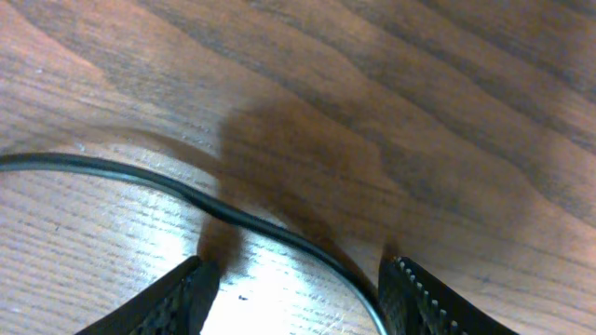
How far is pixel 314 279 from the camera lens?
96mm

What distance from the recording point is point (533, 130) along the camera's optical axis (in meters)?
0.084

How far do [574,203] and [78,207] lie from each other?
15.0cm

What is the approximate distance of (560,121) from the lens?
0.083 metres

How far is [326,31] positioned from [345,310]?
3.35 inches

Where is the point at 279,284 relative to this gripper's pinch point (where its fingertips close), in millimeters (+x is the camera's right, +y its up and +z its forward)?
(-6, -4, 2)

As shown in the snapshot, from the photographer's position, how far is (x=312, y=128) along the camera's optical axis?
85 millimetres

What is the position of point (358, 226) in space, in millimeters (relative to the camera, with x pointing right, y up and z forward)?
(18, -18, 92)

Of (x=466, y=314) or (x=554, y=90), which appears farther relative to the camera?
(x=554, y=90)

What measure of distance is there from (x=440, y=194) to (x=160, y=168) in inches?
3.25

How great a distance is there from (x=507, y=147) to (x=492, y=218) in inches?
0.85

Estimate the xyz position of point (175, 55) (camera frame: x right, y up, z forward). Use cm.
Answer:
(-3.4, 3.0, 8.1)

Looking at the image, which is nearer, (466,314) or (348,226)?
(466,314)

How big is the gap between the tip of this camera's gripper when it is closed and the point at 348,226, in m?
0.023

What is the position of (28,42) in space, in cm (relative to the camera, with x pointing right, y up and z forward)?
(-7.3, 3.4, 8.1)

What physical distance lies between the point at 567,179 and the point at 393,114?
5.5 cm

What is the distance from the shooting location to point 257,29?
0.079 m

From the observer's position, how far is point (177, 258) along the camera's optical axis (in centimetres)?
9.5

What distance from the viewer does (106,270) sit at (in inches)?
3.82

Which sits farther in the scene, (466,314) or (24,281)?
(24,281)

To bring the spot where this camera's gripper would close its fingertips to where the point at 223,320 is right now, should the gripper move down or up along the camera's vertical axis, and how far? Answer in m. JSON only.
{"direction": "down", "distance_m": 0.017}

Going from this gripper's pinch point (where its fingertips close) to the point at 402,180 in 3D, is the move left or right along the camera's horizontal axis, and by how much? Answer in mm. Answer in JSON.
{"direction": "right", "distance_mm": 31}

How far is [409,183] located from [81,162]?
96 mm

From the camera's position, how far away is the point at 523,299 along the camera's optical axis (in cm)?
9.7

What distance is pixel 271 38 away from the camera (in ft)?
0.261
